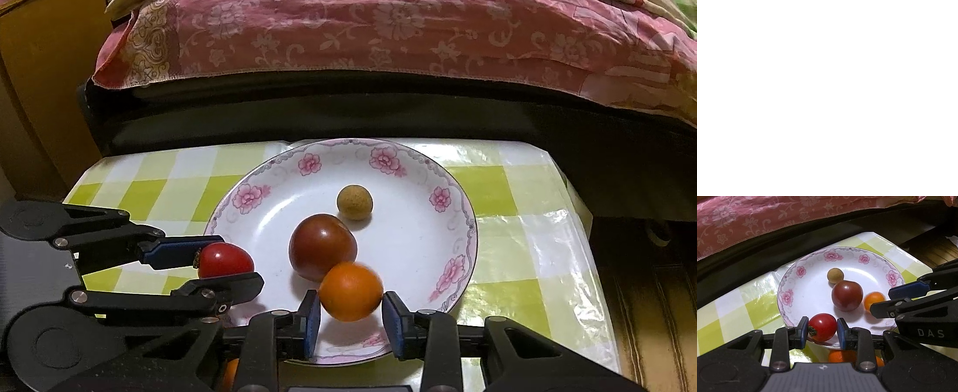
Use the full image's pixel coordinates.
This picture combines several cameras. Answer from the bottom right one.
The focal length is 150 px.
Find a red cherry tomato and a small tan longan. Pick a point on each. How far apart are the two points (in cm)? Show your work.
Red cherry tomato: pixel (823, 327), depth ≈ 14.3 cm
Small tan longan: pixel (835, 275), depth ≈ 23.1 cm
Offset in the image plane ≈ 5.9 cm
Depth offset = 23.1 - 14.3 = 8.8 cm
Distance = √(offset in the image plane² + depth offset²) = √(5.9² + 8.8²) = 10.6 cm
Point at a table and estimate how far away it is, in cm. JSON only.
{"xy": [727, 315], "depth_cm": 21.3}
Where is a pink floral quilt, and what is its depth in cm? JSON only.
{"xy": [781, 198], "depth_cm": 23.1}
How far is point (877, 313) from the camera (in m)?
0.15
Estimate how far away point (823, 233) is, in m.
0.30
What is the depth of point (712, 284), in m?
0.23
